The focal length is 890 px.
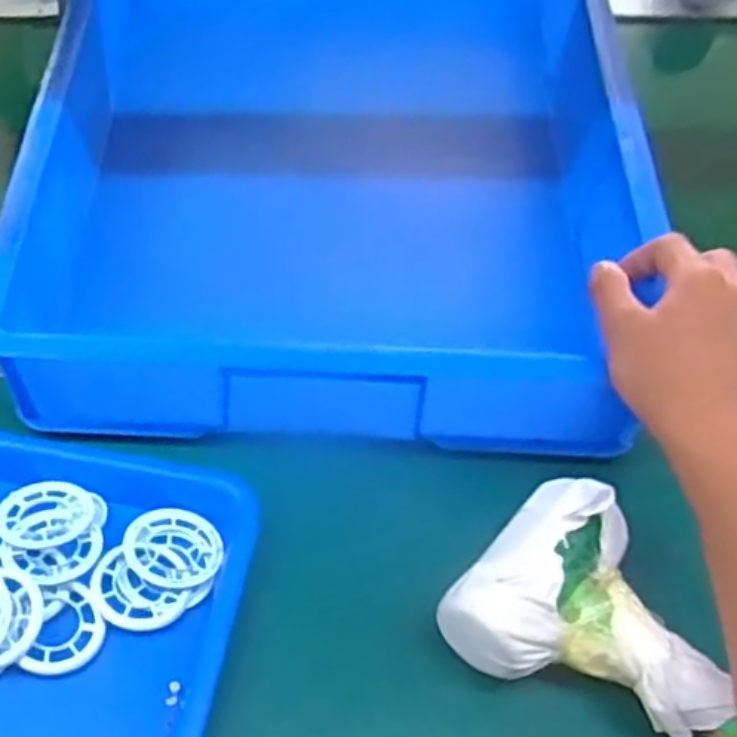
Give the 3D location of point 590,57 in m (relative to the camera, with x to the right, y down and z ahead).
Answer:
(0.160, -0.224, 0.750)

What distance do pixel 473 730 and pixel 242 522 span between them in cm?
17.6

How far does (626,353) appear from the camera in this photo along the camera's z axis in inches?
19.80

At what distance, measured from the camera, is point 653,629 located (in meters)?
0.467

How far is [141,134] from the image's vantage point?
781mm

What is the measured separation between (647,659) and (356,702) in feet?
0.503

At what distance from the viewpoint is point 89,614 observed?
18.58 inches

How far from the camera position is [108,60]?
77.0 centimetres

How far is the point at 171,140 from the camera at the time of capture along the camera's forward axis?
31.08 inches

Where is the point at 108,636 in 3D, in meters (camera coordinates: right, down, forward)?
(-0.145, 0.151, 0.469)

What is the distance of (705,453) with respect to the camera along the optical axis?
1.531 feet

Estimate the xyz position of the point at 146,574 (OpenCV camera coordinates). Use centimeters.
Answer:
(-12.9, 12.0, 49.2)

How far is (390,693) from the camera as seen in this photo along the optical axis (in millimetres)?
489

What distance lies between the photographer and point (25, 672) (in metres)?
0.450

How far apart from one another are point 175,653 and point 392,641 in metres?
0.127
